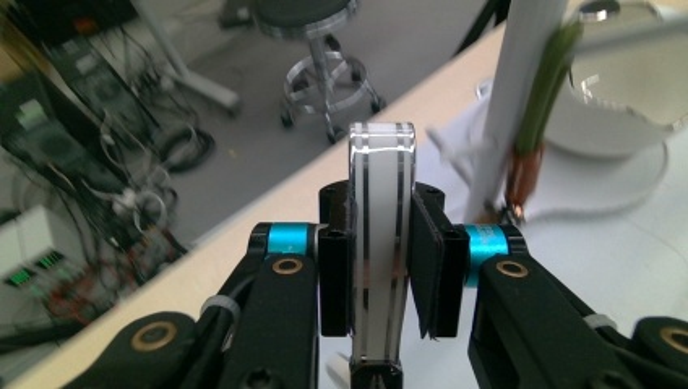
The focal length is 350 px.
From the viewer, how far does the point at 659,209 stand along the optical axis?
11.54 inches

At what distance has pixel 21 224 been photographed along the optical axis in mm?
1085

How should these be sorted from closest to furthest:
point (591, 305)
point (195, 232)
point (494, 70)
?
1. point (591, 305)
2. point (494, 70)
3. point (195, 232)

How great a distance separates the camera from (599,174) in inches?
12.06

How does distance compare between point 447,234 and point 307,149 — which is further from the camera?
point 307,149

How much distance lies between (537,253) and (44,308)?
136.5 cm

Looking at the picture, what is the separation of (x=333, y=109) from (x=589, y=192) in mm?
1039

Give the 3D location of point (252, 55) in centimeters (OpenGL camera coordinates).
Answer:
(-44.0, 66.5, -168.0)

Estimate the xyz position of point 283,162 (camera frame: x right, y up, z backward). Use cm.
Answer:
(-21.7, 11.3, -125.4)

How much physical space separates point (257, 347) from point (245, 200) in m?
1.183

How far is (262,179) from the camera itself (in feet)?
4.034

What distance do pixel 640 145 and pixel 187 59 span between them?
1920 millimetres

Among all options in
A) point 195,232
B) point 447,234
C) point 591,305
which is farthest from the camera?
point 195,232

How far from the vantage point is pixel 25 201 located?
1374 mm

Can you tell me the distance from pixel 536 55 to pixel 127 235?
4.297 feet

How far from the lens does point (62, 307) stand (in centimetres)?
106.3

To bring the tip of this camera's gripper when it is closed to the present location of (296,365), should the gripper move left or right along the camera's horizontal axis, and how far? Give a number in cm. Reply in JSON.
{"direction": "left", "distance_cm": 1.6}

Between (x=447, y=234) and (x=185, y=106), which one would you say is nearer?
(x=447, y=234)

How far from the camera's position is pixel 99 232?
1.192 m

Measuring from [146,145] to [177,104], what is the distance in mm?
261

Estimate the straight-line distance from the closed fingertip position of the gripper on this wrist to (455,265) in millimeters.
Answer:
42

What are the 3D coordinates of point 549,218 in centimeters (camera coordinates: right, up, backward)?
(17.7, -2.0, -30.3)

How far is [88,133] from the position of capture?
1.249m

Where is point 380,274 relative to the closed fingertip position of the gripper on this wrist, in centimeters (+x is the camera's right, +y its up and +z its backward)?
(-0.1, -1.3, 2.5)

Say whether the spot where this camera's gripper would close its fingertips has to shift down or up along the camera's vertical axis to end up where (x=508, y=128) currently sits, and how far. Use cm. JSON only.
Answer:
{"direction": "up", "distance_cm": 4.1}

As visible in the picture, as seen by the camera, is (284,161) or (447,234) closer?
(447,234)

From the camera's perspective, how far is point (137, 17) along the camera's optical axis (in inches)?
80.19
